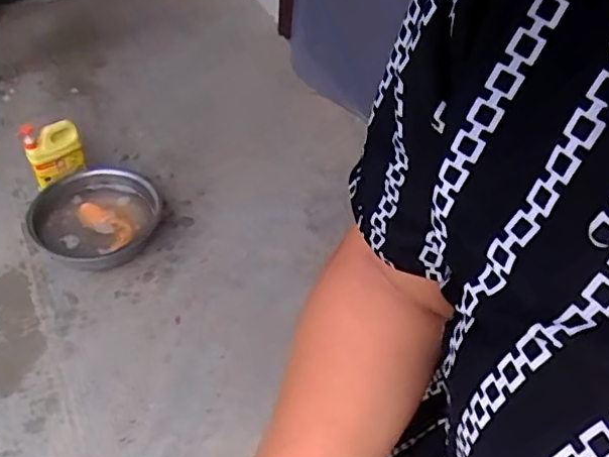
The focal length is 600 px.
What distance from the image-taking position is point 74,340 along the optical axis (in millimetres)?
1414

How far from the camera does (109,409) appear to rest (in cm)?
128.6

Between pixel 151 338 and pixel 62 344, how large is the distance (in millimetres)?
214

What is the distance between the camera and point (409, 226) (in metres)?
0.292

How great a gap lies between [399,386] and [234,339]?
1105 millimetres

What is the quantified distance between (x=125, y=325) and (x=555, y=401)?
53.94 inches

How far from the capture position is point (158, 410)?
4.238ft

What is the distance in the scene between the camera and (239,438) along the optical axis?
4.112 feet

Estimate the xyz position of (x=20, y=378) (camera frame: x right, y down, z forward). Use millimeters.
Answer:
(-746, 395, 1555)

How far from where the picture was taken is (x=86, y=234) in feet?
5.042

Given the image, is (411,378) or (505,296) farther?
(411,378)

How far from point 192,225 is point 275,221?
0.232 m

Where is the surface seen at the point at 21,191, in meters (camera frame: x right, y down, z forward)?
(-0.844, -0.111, 1.763)

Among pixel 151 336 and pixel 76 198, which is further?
pixel 76 198

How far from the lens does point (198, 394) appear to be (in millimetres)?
1323

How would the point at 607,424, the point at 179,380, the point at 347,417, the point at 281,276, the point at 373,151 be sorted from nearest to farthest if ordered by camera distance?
1. the point at 607,424
2. the point at 373,151
3. the point at 347,417
4. the point at 179,380
5. the point at 281,276

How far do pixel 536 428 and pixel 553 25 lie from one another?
4.88 inches

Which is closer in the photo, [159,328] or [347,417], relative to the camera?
[347,417]

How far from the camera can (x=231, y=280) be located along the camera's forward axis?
4.976ft

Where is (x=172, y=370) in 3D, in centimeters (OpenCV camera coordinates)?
(-30.3, 32.7, 137.3)

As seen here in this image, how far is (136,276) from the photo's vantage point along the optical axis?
4.952 ft

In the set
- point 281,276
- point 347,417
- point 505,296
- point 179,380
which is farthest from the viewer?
point 281,276

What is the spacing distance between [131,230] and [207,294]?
28.3 centimetres
